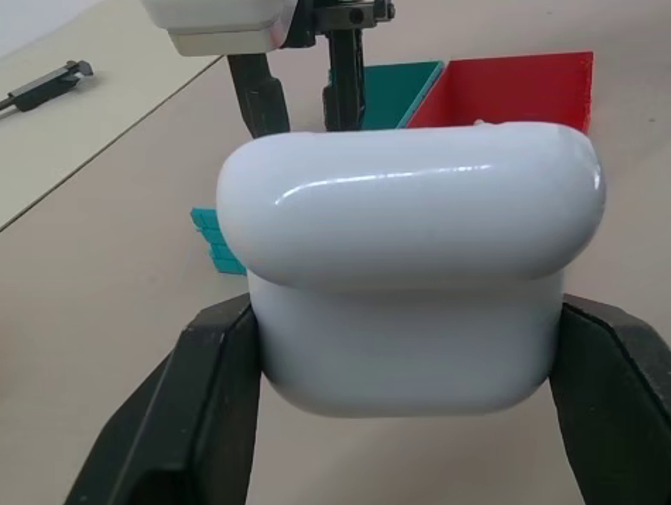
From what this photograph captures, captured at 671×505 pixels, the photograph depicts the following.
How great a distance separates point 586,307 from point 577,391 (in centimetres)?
1.3

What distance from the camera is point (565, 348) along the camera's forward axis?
3.41 inches

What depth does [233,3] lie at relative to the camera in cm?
16.7

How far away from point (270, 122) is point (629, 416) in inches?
7.89

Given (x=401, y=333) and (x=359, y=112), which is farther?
(x=359, y=112)

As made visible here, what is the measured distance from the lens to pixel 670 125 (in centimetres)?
25.9

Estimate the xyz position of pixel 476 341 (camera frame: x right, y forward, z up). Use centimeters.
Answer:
(2.1, 8.4, -1.4)

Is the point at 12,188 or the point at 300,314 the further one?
the point at 12,188

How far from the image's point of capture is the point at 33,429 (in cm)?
19.6

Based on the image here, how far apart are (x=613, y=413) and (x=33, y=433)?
0.194m

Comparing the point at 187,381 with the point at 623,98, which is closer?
the point at 187,381

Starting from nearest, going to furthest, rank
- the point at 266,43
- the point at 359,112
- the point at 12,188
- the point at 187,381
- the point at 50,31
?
the point at 187,381, the point at 266,43, the point at 359,112, the point at 12,188, the point at 50,31

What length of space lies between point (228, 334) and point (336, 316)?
0.016 m

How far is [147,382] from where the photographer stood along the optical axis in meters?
0.071

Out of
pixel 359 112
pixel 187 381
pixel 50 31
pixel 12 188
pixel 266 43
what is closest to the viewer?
pixel 187 381

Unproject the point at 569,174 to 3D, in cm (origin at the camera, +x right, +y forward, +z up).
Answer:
(2.9, 6.8, 1.0)

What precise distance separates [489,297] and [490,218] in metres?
0.018

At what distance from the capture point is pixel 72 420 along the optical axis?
0.195 m

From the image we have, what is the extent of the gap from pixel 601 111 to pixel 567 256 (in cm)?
24.8

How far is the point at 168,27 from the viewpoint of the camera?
178 mm

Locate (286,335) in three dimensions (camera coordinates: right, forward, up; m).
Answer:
(-0.008, 0.087, -0.013)

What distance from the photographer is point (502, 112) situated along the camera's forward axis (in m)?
0.296

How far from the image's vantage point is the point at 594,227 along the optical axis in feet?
0.230
